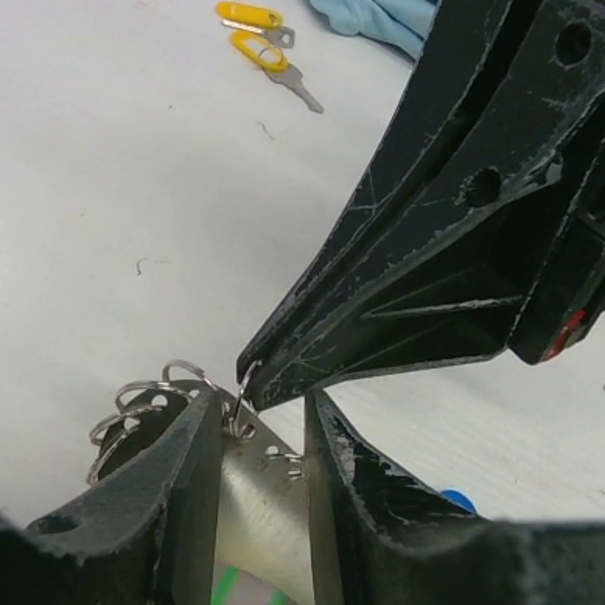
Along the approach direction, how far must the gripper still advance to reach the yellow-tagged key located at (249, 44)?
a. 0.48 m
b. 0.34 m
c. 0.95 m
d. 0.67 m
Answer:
b
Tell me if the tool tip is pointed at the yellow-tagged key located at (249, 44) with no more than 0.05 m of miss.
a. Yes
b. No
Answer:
b
